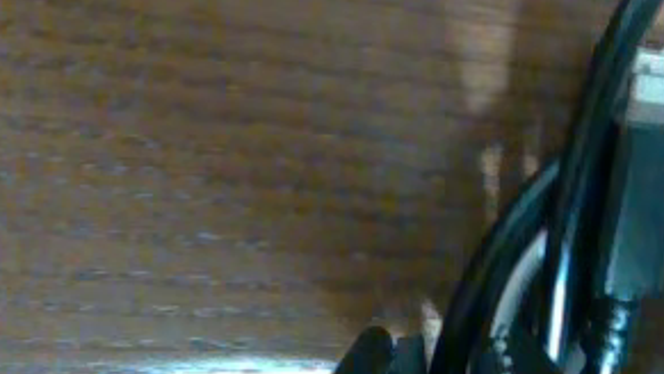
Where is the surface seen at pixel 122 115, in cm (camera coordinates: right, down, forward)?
(-2.3, -0.8, 8.6)

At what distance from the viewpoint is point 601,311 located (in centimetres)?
9.3

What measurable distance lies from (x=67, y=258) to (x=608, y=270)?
0.064 metres

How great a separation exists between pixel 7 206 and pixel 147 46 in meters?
0.023

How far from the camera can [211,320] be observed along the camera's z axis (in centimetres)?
9.8

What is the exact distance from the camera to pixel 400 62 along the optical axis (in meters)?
0.091

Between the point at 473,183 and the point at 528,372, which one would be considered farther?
the point at 473,183

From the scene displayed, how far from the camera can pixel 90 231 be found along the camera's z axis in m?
0.090

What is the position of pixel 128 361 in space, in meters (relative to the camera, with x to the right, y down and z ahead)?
(-0.024, 0.021, 0.097)

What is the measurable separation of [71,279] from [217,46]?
3.1 centimetres

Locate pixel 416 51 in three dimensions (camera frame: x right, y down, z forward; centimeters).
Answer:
(1.1, -1.7, 9.1)

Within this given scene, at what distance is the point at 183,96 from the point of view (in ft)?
0.284

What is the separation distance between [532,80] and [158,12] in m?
0.048

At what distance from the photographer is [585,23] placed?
9.6cm

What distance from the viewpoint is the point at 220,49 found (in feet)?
0.280

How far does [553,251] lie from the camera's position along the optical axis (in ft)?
0.308

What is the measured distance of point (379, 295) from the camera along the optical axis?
0.103 m
